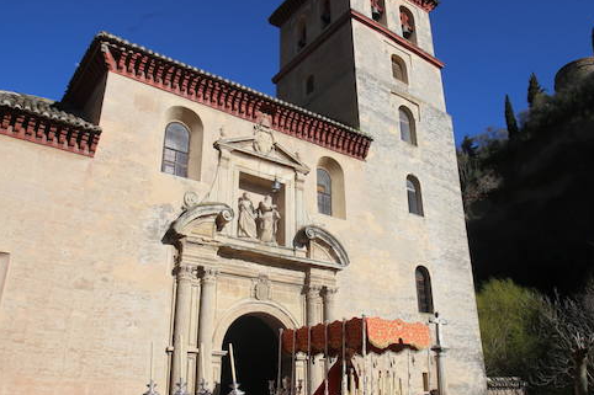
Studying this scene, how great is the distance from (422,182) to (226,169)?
28.2 ft

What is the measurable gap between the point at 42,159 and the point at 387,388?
11671mm

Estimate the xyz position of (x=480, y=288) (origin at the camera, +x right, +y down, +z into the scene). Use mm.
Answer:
(12825, 6385, 36165)

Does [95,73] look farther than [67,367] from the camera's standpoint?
Yes

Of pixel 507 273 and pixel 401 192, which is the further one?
pixel 507 273

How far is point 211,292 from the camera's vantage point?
46.4 ft

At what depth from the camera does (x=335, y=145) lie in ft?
62.7

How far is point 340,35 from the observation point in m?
22.9

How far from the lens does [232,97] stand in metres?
17.3

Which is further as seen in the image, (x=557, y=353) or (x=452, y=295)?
(x=557, y=353)

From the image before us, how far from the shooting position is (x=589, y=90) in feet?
134

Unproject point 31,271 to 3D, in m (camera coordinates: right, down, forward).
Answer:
(-6.10, 1.71, 12.26)

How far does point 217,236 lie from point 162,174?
7.82 feet

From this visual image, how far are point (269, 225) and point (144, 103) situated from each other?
5.16 m

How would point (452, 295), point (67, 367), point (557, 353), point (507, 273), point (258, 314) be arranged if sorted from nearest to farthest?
1. point (67, 367)
2. point (258, 314)
3. point (452, 295)
4. point (557, 353)
5. point (507, 273)

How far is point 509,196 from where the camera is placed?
4213 cm

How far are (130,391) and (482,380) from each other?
1243 cm

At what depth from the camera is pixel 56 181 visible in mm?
13501

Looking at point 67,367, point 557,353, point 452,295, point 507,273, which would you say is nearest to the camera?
point 67,367

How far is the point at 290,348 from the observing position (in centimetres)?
1514

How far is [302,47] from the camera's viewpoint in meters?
25.9

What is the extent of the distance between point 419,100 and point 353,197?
6929 millimetres

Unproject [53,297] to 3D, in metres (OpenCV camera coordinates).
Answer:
(-5.60, 2.31, 12.24)
